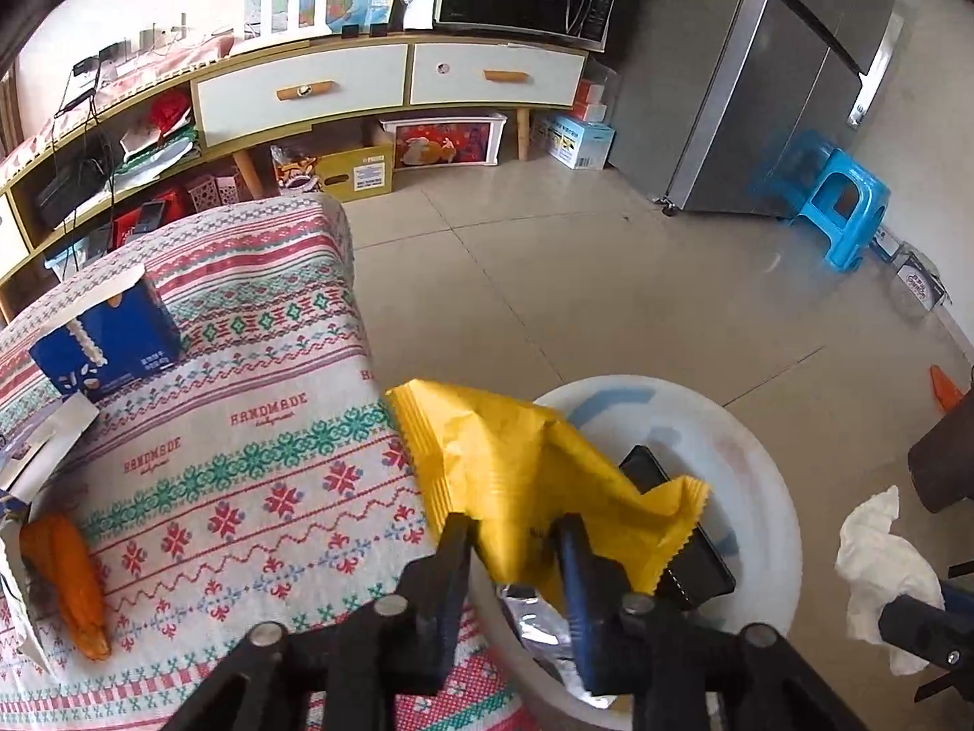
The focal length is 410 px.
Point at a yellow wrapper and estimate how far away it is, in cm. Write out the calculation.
Position in the image: (504, 462)
Edge pixels: (488, 570), (562, 416)
Size in pixels = sqrt((562 - 488)**2 + (570 - 416)**2) = 171 px
Physical size ~ 4.9 cm
Depth = focal length * physical size / size in pixels = 410 * 4.9 / 171 = 11.7 cm
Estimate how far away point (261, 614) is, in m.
0.124
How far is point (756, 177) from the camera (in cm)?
97.9
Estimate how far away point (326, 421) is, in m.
0.179
